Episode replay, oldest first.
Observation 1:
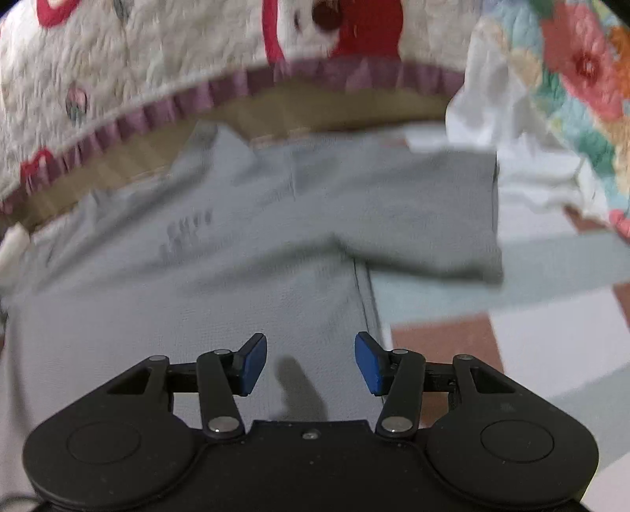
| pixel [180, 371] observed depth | 0.09 m. |
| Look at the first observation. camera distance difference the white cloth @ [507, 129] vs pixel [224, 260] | 0.05 m. |
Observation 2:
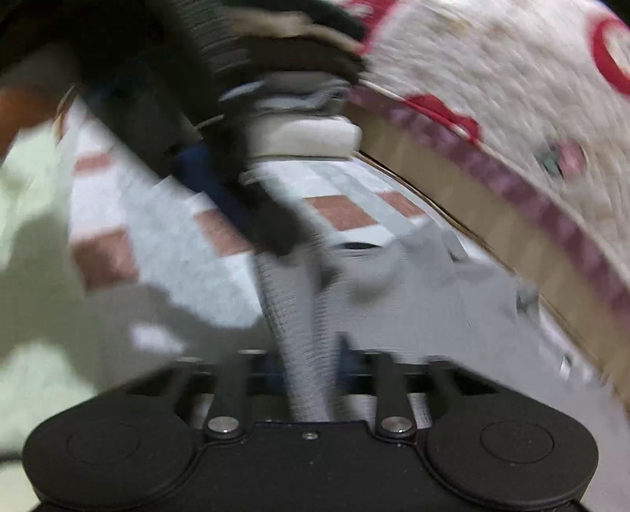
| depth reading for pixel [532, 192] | 0.34 m. |
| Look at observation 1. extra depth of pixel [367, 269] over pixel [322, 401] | 0.05 m. |
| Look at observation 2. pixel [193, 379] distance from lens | 0.08 m. |
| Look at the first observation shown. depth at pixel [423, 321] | 0.18 m. |
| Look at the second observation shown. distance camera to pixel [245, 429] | 0.06 m. |
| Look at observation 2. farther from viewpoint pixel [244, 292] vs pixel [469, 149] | Pixel [469, 149]. |
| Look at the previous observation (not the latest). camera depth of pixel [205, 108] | 0.35 m. |
